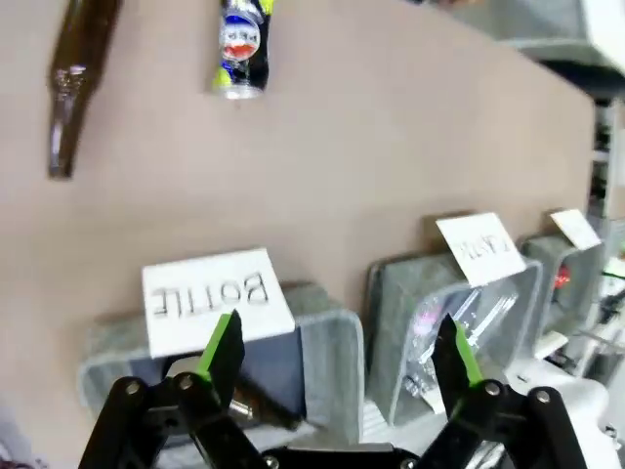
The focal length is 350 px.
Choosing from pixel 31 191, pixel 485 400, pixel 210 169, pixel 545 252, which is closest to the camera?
pixel 485 400

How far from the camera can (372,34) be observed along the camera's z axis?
34.1 centimetres

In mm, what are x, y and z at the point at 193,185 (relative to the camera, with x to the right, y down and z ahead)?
(-103, -53, 315)

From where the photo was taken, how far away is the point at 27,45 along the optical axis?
0.20m

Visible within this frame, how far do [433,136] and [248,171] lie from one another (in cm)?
23.9

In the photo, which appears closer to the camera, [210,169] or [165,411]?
[165,411]

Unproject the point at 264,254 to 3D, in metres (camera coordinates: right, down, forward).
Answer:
(-0.040, 0.012, 0.346)

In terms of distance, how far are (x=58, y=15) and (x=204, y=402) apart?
32.8cm

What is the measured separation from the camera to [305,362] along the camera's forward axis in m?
0.40

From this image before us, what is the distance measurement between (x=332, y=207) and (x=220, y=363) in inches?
11.43

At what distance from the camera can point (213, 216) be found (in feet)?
1.08

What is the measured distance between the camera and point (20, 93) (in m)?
0.21

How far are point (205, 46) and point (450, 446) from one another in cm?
33.6

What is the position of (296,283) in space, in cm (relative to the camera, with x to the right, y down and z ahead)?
(-0.9, 4.6, 38.9)

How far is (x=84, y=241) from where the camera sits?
265mm

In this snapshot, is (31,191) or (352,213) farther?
(352,213)

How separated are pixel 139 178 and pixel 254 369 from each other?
0.23 meters

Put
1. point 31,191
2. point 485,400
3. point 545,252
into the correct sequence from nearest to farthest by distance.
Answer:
point 485,400, point 31,191, point 545,252

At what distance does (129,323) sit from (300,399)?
0.23 meters

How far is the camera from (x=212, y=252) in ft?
1.09

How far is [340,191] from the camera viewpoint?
385 mm

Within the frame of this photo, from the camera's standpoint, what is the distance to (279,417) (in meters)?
0.40

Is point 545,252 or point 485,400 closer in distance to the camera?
point 485,400
